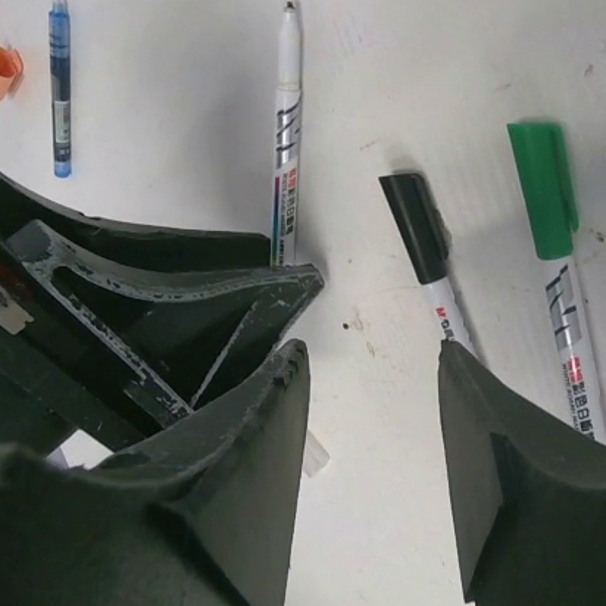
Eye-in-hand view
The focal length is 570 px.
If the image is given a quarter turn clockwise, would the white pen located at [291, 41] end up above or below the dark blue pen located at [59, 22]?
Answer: below
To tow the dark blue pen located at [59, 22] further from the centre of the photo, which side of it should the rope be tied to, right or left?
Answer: left
